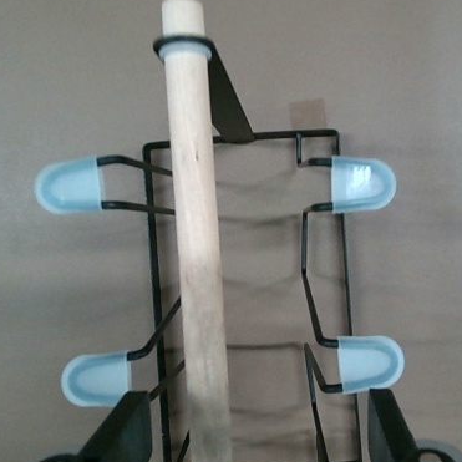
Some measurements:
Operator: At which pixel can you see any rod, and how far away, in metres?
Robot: 197,283, 0.149 m
